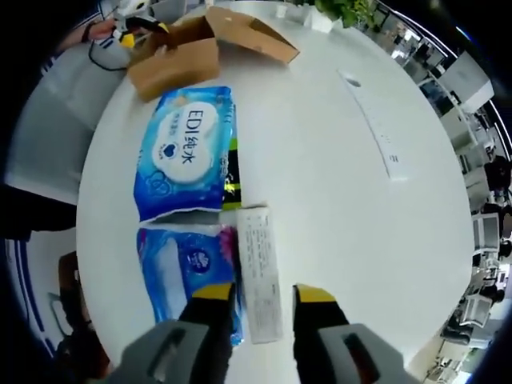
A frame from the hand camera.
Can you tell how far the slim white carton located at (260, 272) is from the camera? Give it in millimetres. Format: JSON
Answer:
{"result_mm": 122}
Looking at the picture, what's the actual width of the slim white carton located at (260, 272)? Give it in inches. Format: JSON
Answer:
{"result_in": 1.1}
